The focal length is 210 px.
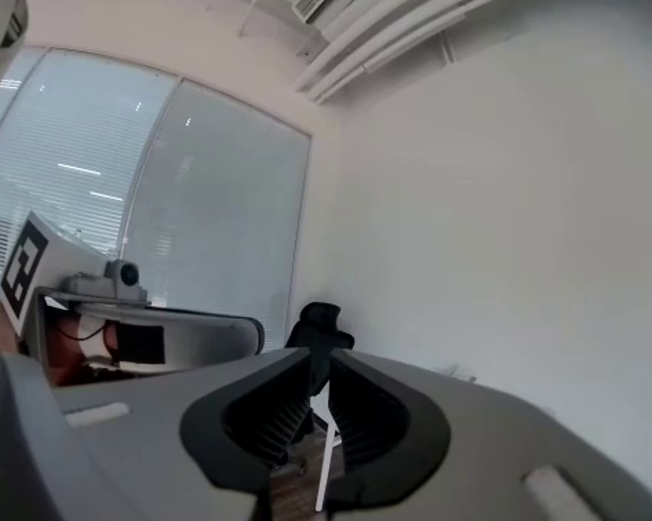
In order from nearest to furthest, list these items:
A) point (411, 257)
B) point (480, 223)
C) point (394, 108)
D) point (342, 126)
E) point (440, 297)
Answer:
point (480, 223)
point (440, 297)
point (411, 257)
point (394, 108)
point (342, 126)

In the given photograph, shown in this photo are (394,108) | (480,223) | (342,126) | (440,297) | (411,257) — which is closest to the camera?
(480,223)

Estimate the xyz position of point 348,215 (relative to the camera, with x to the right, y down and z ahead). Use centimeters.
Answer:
(16.9, -34.0, 154.7)

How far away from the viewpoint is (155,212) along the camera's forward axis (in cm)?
92.5

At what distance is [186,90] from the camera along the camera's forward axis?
0.940 metres

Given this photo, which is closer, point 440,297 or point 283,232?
point 440,297

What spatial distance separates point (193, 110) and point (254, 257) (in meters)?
1.041

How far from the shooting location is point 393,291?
3.825ft

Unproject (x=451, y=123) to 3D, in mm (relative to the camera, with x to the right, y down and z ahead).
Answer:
(712, -759, 929)

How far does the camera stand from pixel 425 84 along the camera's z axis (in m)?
1.051

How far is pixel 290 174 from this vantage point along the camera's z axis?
143.8 cm

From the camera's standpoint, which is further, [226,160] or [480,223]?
[226,160]

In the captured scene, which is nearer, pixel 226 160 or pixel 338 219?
pixel 226 160

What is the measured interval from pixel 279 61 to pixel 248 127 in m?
0.798

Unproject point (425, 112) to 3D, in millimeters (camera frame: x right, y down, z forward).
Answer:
(634, -925, 1062)

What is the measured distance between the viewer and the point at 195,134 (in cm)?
101.8

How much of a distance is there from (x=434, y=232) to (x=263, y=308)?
1137 millimetres

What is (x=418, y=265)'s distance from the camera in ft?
3.485

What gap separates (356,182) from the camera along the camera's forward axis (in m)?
1.508

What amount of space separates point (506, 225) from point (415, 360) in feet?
2.573

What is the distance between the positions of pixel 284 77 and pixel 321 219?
126.8 centimetres

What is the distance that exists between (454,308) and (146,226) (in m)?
1.622

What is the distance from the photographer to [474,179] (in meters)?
0.842
